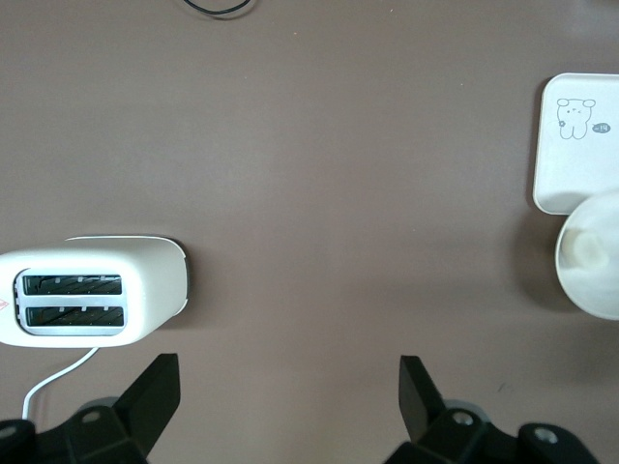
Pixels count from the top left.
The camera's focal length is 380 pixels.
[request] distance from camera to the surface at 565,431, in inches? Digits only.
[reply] 3.8
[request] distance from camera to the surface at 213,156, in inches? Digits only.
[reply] 23.8
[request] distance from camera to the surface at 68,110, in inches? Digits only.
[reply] 23.6
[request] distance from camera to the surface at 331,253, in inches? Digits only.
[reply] 24.3
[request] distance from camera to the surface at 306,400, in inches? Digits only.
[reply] 25.2
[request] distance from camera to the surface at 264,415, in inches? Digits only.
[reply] 25.3
